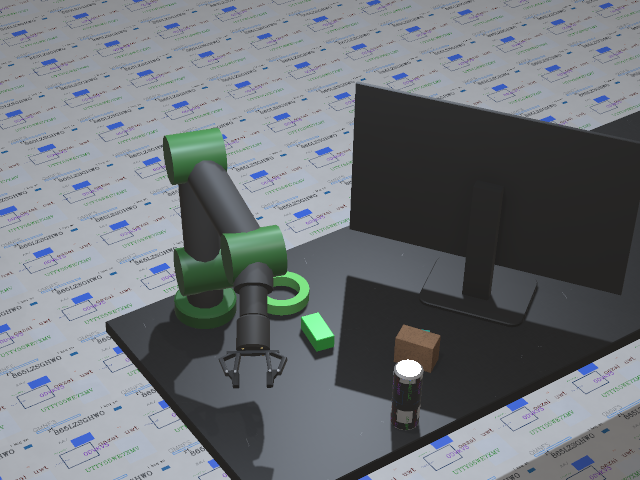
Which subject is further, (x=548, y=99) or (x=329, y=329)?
(x=548, y=99)

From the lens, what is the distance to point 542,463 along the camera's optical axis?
3.51 meters

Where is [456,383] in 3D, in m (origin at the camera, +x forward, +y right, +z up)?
(2.684, 0.262, -0.275)

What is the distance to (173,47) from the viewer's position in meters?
5.15

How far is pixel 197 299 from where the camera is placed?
278.0cm

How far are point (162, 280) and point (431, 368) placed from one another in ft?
5.00

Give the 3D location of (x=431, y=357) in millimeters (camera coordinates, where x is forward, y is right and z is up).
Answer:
(2681, 214, -225)

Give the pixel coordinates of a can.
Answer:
(406,394)

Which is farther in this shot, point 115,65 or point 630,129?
point 115,65

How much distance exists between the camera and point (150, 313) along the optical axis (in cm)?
282.9

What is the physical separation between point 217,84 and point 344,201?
823 millimetres

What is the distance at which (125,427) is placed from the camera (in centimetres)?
358.2

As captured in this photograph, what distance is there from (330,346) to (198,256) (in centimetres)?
31.4

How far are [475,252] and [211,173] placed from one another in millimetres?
570

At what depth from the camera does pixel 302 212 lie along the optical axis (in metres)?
4.34

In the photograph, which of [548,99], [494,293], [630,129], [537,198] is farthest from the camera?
[548,99]

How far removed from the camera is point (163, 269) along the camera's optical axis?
161.49 inches

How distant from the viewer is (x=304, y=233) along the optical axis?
13.965ft

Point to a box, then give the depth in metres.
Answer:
(417, 347), 2.682 metres
